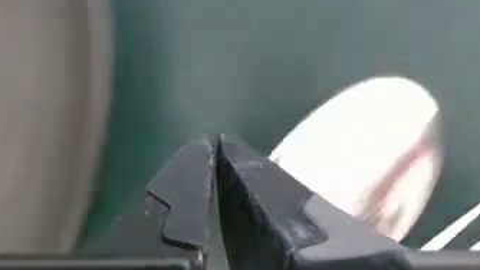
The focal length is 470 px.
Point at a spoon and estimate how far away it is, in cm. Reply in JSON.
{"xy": [367, 147], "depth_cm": 13.4}
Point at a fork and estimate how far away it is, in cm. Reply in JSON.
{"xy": [462, 227], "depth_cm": 13.9}
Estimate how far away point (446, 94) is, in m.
0.144
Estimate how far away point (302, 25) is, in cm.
15.5
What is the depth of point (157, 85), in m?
0.165
